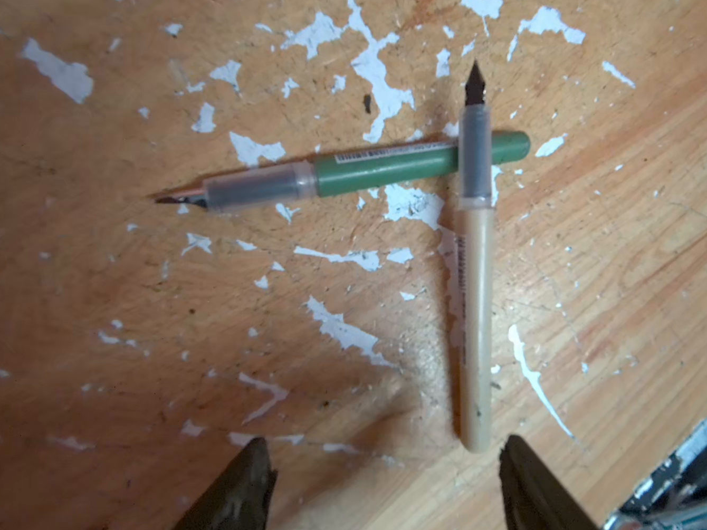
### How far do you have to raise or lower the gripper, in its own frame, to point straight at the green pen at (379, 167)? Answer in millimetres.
Up 59 mm

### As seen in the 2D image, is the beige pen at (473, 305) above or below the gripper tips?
Above

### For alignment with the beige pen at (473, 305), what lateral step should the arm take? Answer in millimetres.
Right 31 mm

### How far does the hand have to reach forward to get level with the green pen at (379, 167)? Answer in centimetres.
Roughly 5.4 cm

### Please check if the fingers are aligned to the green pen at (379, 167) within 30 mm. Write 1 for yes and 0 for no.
0

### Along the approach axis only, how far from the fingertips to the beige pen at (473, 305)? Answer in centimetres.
Roughly 3.9 cm

